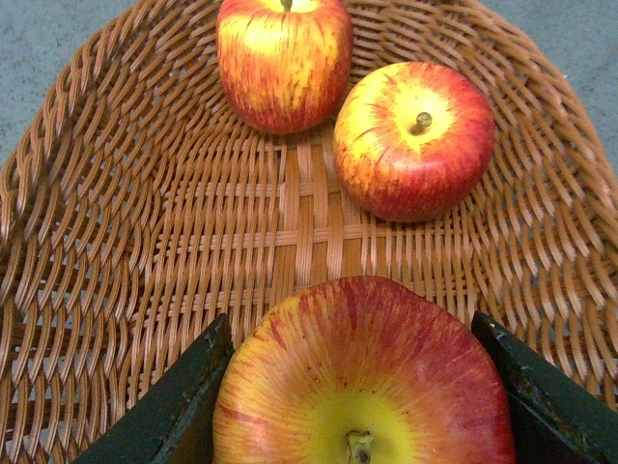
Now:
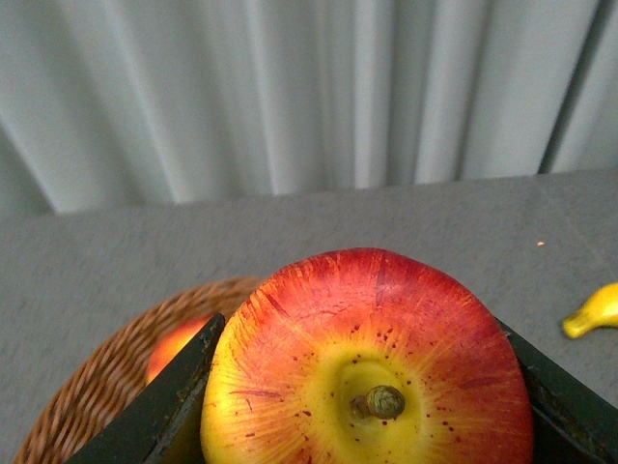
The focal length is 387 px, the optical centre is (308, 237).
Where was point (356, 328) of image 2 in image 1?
moved
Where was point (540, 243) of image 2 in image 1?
out of view
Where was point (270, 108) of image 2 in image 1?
out of view
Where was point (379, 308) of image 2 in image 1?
moved
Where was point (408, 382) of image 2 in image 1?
moved
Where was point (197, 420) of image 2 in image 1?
on the gripper
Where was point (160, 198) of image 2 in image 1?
out of view
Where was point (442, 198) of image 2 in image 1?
out of view
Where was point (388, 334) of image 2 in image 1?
moved
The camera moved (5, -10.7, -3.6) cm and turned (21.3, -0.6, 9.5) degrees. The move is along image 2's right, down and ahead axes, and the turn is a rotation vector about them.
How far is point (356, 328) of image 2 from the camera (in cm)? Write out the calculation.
Match in image 1: it moved, so can't triangulate
Depth by eye ~ 7.1 cm
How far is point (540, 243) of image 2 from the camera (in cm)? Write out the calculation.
Match in image 1: out of view, so can't triangulate
Depth by eye ~ 41.5 cm
